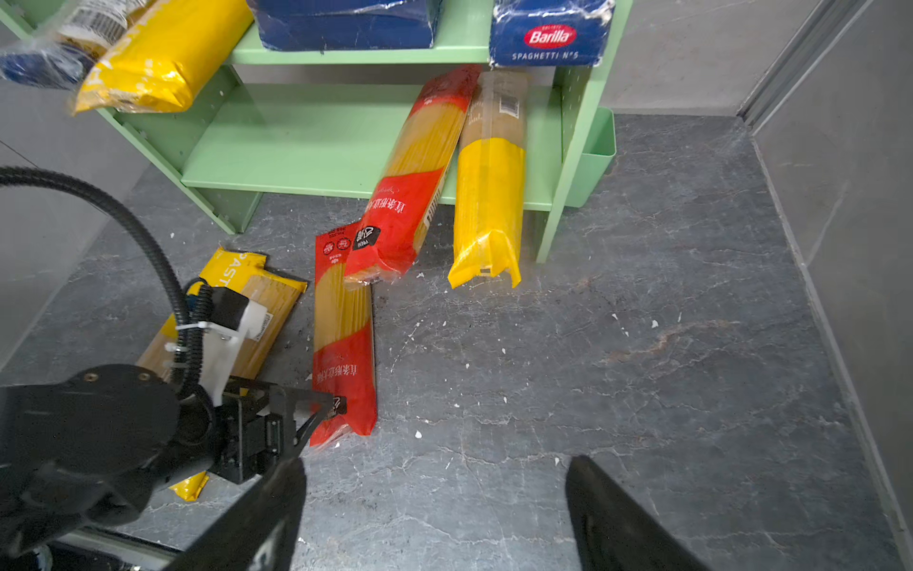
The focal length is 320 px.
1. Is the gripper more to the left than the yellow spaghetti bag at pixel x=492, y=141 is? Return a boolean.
true
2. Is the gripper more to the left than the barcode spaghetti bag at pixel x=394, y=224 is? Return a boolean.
false
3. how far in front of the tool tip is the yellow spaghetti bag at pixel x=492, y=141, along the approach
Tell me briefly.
0.312 metres or so.
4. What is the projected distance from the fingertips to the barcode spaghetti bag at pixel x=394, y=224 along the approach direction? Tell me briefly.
Estimated 0.240 metres.
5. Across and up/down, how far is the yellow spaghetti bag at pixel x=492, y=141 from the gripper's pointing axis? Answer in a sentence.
Move 0.054 metres to the right and 0.064 metres up.
